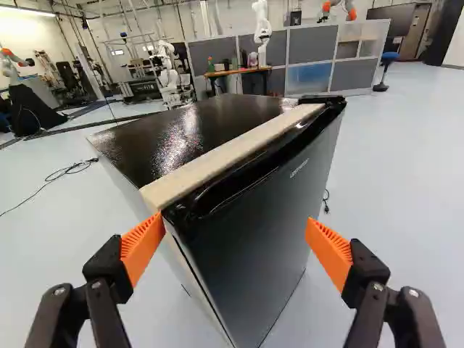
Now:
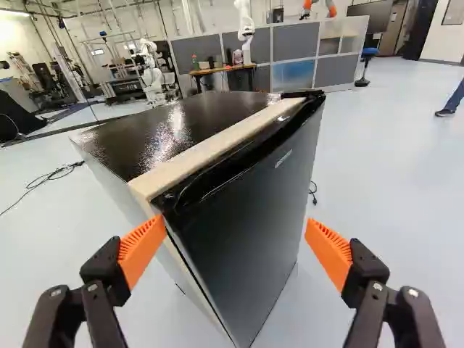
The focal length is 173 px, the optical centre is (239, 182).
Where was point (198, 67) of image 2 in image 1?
[213, 68]
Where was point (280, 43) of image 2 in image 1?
[297, 46]
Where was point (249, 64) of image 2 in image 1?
[264, 67]
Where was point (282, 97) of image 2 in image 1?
[299, 102]
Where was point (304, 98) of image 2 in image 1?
[322, 105]
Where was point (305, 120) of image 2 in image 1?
[323, 128]
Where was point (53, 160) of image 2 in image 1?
[71, 155]
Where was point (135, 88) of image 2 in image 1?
[151, 88]
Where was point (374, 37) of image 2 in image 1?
[394, 41]
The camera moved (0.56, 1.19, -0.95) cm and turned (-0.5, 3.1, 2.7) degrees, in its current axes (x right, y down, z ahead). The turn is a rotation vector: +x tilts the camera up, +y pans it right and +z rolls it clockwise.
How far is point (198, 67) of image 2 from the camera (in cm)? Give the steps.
Match in image 1: (213, 68)
Lens distortion: small
Without the rotation = (213, 68) rotated by (0.5, -3.1, -2.7) degrees = (198, 66)
Shift in y = 66 - 67 = -1 px, too small to triangulate
Estimated depth ~ 257.0 cm
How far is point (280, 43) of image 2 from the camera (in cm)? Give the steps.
Match in image 1: (297, 46)
Lens distortion: small
Without the rotation = (297, 46) rotated by (0.5, -3.1, -2.7) degrees = (281, 43)
Shift in x = 281 - 280 = 1 px, too small to triangulate
Estimated depth ~ 298.8 cm
